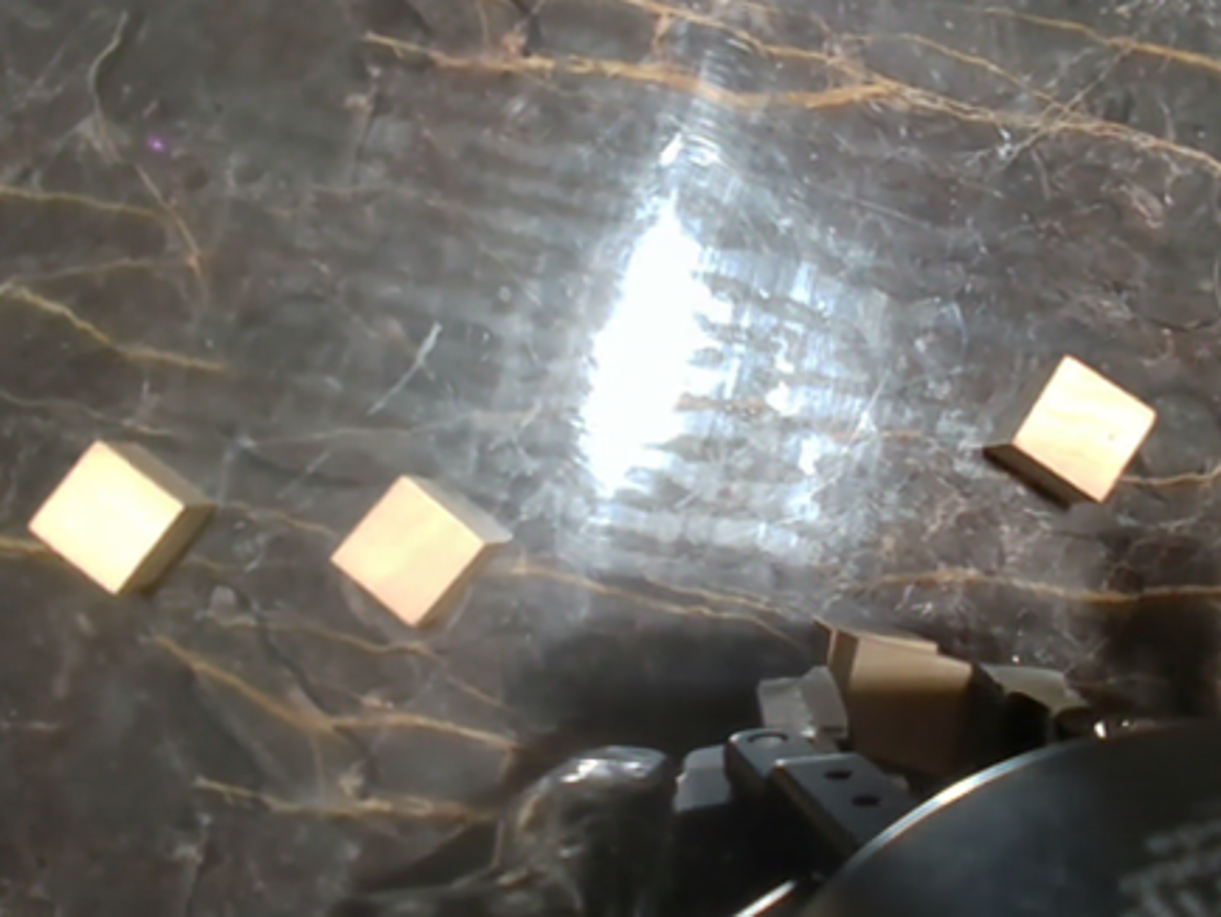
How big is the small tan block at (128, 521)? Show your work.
Physical size ≈ 2.4 cm
Edges: (69, 475), (175, 558)
Apparent size = sqrt((175 - 69)^2 + (558 - 475)^2) = 135 px
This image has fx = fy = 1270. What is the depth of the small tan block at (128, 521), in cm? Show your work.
Depth = focal length * physical size / apparent size = 1270 * 2.4 / 135 = 22.6 cm
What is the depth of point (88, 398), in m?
0.245
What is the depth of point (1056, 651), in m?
0.249
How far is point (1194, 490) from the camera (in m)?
0.252
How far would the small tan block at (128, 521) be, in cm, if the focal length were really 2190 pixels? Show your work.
Depth = focal length * physical size / apparent size = 2190 * 2.4 / 135 = 38.9 cm
